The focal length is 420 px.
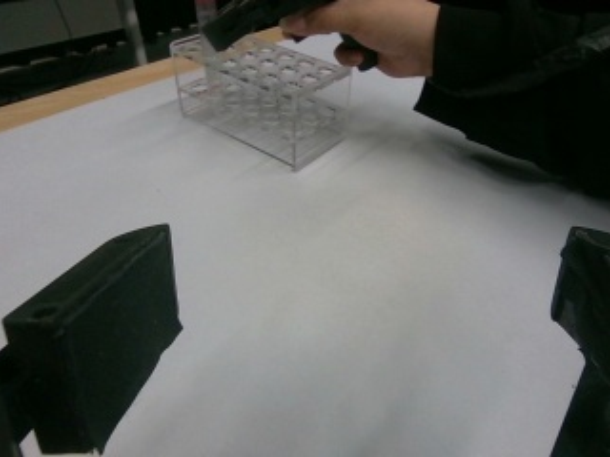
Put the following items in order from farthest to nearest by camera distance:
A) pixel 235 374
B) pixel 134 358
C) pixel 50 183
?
pixel 50 183 > pixel 235 374 > pixel 134 358

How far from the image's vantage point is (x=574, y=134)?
0.32 m

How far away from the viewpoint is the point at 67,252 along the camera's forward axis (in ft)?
0.96

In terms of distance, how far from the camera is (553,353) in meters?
0.24

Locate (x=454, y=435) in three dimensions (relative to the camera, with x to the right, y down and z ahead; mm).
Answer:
(77, 106, 207)

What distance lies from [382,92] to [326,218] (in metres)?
0.25

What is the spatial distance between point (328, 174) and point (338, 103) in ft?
0.24

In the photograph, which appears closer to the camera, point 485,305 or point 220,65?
point 485,305

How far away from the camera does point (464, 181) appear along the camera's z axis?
36.9cm

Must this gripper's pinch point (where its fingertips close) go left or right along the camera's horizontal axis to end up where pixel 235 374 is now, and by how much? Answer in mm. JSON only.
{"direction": "left", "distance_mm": 54}

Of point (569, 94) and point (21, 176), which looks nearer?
point (569, 94)

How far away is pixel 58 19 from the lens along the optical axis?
155.2 cm

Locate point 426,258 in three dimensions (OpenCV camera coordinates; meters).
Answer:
(0.089, 0.022, 0.299)

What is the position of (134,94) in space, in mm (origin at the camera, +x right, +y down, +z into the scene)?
(-191, -151, 474)

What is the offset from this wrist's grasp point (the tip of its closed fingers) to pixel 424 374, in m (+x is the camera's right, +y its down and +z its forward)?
(0.052, 0.075, 0.118)

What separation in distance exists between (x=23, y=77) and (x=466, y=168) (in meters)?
2.13

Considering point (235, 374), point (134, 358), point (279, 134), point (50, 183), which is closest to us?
point (134, 358)

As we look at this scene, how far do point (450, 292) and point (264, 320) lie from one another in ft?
0.41

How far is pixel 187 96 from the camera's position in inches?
16.88

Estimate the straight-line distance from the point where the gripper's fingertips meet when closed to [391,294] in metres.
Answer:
0.17

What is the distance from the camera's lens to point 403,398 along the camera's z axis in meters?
0.22

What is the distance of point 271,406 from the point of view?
0.22m

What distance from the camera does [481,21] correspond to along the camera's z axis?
0.31 meters

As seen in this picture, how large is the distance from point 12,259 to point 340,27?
29.5cm

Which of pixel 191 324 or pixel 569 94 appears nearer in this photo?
pixel 191 324

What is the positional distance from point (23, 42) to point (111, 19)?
12.90 inches

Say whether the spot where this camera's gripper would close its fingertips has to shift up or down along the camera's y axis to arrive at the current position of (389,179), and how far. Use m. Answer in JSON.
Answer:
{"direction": "up", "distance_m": 0.051}
